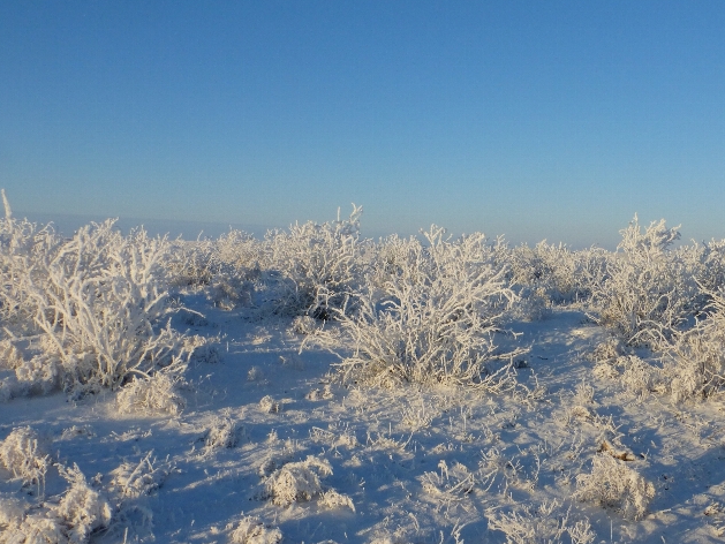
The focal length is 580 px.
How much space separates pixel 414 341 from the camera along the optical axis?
241 inches

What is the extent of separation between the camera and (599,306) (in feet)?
28.5

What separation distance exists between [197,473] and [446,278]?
3.50 m

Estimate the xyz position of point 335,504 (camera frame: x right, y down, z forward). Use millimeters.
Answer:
(-154, 1450, 3623)

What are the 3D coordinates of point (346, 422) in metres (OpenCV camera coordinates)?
(-0.12, 1.30, 5.02)

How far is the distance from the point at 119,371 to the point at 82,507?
249 centimetres

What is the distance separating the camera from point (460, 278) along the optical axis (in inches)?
252

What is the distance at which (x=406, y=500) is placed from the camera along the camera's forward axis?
376cm

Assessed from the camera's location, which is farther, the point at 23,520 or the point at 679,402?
the point at 679,402

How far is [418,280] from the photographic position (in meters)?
6.96

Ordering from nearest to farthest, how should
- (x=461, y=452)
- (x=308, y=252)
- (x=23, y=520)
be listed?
(x=23, y=520) < (x=461, y=452) < (x=308, y=252)

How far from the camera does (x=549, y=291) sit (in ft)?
40.3

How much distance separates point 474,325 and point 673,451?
7.06 feet

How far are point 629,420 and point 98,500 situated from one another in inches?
170

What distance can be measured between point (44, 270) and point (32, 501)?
430 centimetres

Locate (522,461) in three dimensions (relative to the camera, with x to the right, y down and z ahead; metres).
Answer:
(1.23, 1.45, 4.31)

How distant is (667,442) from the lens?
15.4 ft

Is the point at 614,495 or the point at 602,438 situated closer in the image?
the point at 614,495

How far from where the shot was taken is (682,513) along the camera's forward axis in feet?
11.9

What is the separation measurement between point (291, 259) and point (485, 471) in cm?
602

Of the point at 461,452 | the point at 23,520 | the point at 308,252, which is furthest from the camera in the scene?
the point at 308,252

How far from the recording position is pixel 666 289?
856 centimetres
